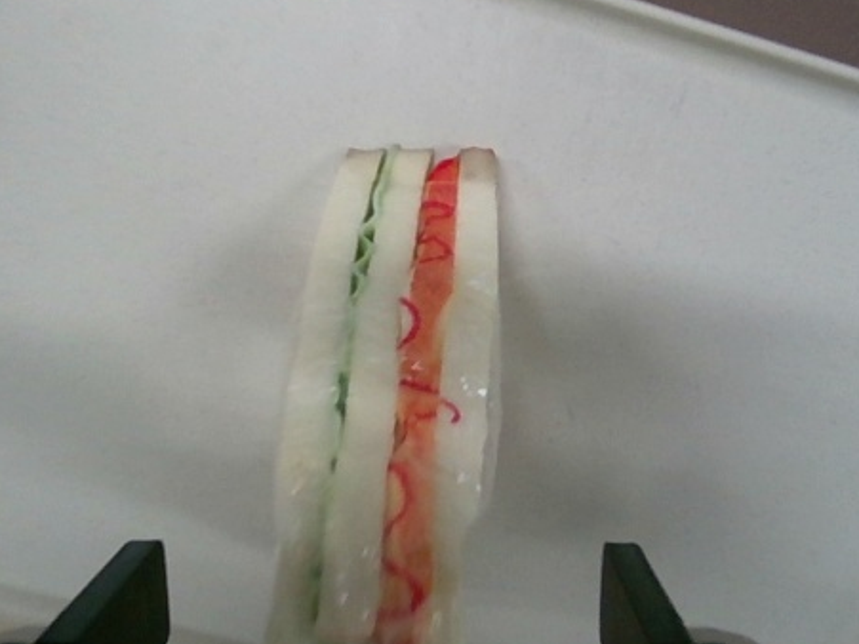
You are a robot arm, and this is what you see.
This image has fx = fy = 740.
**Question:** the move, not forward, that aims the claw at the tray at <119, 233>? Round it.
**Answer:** Left 9 cm / up 7 cm.

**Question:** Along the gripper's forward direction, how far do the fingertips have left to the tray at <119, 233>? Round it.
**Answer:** Approx. 8 cm.

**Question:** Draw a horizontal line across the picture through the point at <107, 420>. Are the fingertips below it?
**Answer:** Yes.

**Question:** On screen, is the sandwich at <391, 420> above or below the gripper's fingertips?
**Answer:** Above.

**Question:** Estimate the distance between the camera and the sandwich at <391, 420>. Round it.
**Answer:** Approx. 17 cm.

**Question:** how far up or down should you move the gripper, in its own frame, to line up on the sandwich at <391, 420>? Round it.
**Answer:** Up 3 cm.

